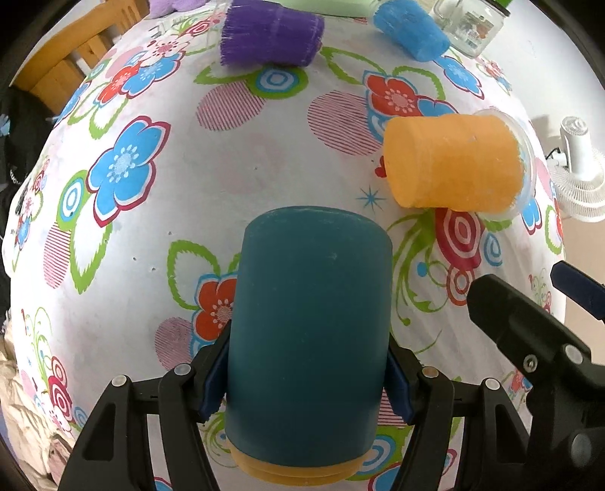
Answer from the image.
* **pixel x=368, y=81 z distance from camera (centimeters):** 14.8
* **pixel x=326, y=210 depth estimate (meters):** 0.079
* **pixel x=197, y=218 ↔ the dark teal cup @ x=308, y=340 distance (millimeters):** 100
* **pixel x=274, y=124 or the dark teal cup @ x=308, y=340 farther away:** pixel x=274, y=124
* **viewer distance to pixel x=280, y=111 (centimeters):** 13.8
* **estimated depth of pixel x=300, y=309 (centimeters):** 7.2
